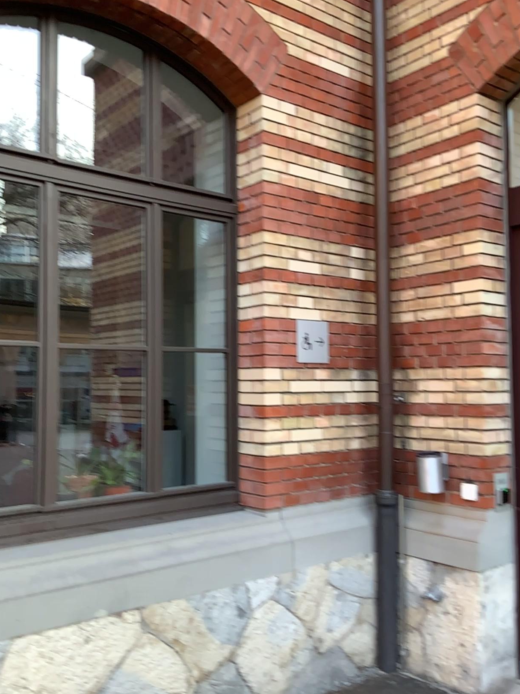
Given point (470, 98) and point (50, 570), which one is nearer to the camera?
point (50, 570)

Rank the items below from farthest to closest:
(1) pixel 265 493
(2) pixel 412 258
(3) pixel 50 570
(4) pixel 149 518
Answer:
(2) pixel 412 258
(1) pixel 265 493
(4) pixel 149 518
(3) pixel 50 570

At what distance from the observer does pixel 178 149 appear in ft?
13.9

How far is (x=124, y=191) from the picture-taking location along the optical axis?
11.7 ft

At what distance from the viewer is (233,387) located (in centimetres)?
389

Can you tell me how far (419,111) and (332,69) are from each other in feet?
1.96

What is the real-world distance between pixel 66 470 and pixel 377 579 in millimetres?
1945

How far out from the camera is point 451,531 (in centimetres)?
379

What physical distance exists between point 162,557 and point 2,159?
2.03 meters

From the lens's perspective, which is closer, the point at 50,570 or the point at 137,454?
the point at 50,570

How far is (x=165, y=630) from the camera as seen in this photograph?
3202 millimetres

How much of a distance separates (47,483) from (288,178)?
215cm

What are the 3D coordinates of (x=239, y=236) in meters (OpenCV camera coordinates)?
(-0.11, -0.61, 3.76)

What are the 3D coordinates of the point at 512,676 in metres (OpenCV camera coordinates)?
(1.38, 1.80, 3.73)

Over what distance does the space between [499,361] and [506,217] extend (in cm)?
86

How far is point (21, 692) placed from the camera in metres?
2.75

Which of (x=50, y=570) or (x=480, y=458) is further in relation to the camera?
(x=480, y=458)

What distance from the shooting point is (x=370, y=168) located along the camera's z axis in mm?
4332

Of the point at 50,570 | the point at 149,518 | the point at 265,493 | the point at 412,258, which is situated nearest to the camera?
the point at 50,570

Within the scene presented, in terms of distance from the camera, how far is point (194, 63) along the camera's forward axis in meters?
3.79

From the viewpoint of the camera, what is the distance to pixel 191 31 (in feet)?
11.7

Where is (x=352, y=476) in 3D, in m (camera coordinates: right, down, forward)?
(0.57, 0.80, 4.19)

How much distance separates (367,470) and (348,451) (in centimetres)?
19
